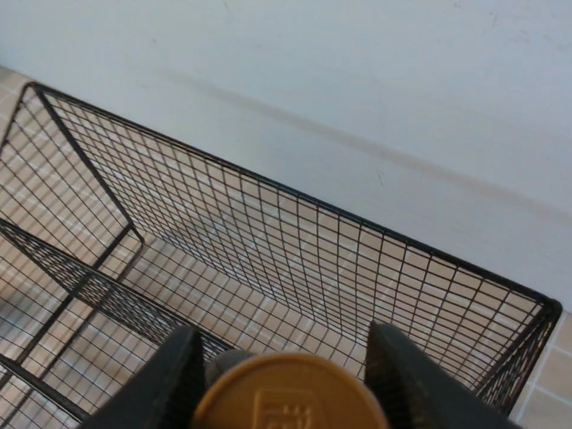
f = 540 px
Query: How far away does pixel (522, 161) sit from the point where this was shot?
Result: 373 mm.
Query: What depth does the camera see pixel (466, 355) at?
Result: 486 mm.
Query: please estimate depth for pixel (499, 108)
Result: 345 mm.
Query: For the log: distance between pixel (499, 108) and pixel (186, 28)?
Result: 257 mm.
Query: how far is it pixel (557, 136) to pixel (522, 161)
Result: 36 mm.
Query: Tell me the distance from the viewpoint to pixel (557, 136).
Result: 339 mm.
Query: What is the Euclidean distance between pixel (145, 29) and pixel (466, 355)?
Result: 410 mm.
